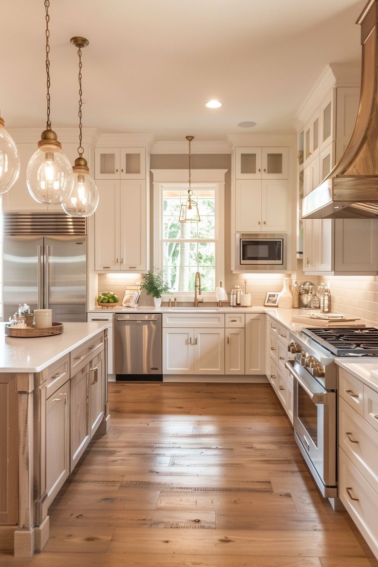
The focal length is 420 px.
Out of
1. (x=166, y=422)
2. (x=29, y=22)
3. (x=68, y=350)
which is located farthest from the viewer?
(x=166, y=422)

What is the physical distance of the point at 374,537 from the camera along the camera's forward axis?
181cm

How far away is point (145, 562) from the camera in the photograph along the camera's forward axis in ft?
6.40

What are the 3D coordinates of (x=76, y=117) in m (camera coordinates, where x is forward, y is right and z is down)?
(4.63, -1.24, -1.82)

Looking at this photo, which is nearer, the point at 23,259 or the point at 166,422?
the point at 166,422

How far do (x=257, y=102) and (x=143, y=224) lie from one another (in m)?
1.96

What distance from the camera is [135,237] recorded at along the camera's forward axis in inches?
208

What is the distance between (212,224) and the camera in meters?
5.70

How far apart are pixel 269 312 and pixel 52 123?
3.25 meters

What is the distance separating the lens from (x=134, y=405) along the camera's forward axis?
4258mm

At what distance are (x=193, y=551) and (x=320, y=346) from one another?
1.36m

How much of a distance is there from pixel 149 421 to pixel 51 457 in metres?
1.66

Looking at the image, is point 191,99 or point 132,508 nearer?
point 132,508

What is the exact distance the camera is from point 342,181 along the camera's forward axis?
7.20 ft

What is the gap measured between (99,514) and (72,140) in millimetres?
4167

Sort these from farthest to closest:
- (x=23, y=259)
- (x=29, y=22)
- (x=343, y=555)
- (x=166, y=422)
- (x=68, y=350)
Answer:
(x=23, y=259) > (x=166, y=422) > (x=29, y=22) > (x=68, y=350) > (x=343, y=555)

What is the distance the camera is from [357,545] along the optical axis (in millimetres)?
2076

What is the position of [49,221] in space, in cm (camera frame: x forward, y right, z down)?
(504, -166, -74)

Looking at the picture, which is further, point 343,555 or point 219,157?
point 219,157

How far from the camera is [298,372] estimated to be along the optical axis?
299 cm

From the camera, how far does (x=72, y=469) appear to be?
2.57m

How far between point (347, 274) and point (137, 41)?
2.41 m

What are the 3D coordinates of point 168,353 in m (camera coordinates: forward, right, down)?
(5.11, -0.25, 0.85)
